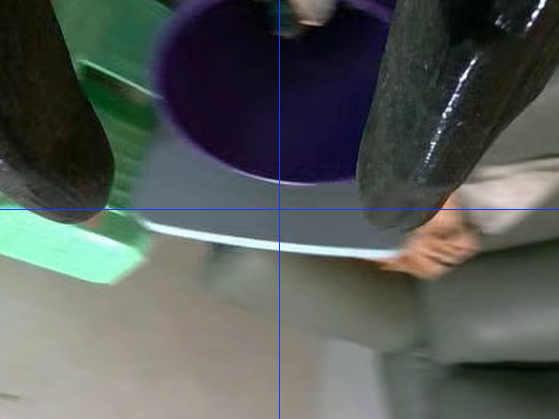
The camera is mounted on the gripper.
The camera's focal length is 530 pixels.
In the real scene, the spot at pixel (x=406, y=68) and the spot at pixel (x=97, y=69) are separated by 0.946 m, point to point.
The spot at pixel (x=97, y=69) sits 0.929 m from the camera.
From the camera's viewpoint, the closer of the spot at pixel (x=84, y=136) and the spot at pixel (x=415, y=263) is the spot at pixel (x=84, y=136).
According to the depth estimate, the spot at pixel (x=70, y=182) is 0.086 m from the camera.
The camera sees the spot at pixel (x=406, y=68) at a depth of 0.073 m.
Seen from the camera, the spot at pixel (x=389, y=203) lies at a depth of 0.084 m.
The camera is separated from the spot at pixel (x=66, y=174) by 0.085 m.
